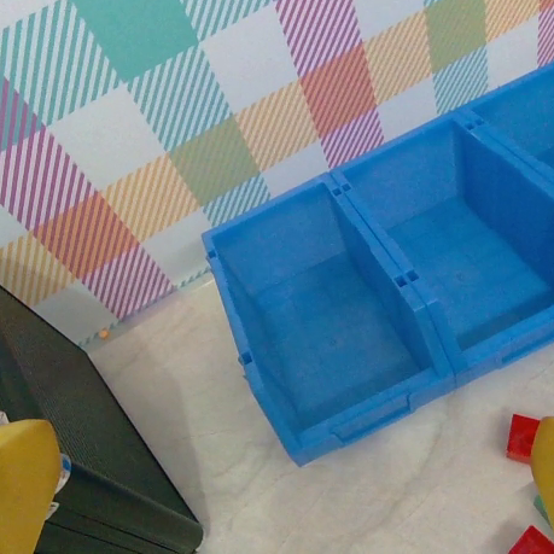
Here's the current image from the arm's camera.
[request] Using clock directions with 12 straight ahead, is the small red brick at (523, 427) nearer 3 o'clock or 9 o'clock for someone behind the camera facing the same way?
[reply] 3 o'clock
[request] Hand placement for shoving the small red brick at (523, 427) away from the gripper: left or right side of it, from the camera's view?
[reply] left
[request] To back away from the blue tray at (371, 309), should the gripper move toward the left or right side of the image?
[reply] left
